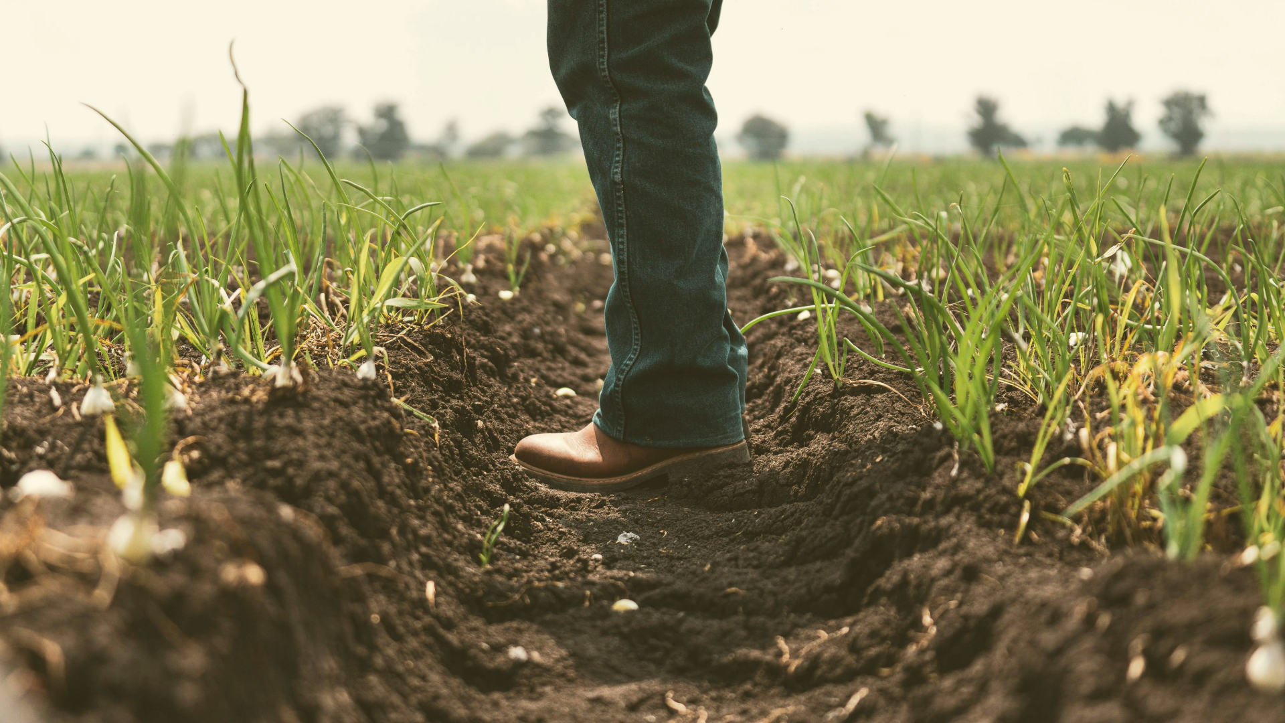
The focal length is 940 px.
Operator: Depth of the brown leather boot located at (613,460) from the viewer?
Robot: Somewhere near 1206 mm.
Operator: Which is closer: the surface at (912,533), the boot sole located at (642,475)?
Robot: The surface at (912,533) is nearer.
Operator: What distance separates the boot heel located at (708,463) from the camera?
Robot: Roughly 1192 mm.
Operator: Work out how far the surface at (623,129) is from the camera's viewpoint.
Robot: The surface at (623,129) sits about 1085 mm away.
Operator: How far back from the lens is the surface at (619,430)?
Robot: Roughly 1201 mm.
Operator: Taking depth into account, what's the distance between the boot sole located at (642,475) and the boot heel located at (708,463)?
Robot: Somewhere around 86 mm.
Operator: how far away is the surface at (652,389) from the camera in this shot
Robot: Close to 1179 mm.
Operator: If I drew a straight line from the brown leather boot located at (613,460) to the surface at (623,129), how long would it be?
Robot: Just about 412 mm.
